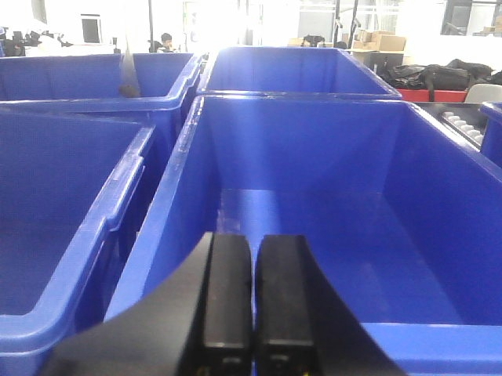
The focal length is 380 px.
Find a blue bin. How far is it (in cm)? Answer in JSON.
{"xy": [246, 70], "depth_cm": 103.8}
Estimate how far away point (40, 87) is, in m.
0.848
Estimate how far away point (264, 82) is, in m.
1.048
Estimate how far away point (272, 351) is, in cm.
7.2
